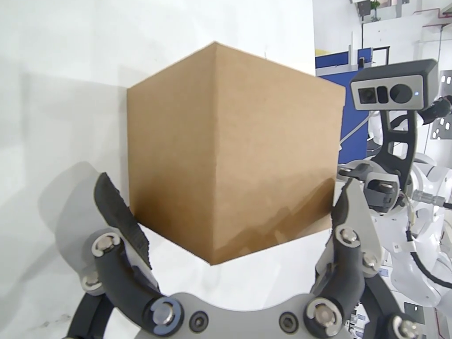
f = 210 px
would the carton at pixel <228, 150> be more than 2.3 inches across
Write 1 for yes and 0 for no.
1
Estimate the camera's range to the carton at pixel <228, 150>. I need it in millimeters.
84 millimeters
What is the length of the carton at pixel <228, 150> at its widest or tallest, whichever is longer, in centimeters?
12.5 centimeters
